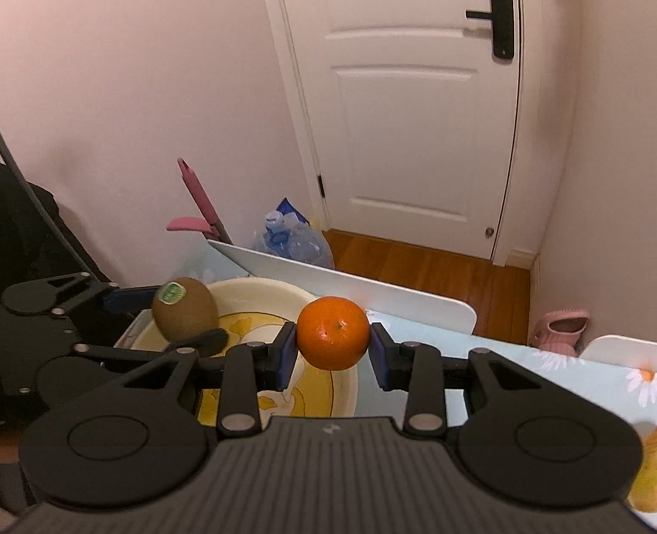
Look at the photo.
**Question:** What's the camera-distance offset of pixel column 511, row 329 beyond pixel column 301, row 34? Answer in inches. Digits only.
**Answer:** 5.8

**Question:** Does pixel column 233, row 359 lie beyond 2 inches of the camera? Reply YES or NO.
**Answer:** YES.

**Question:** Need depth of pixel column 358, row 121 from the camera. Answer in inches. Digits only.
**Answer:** 42.2

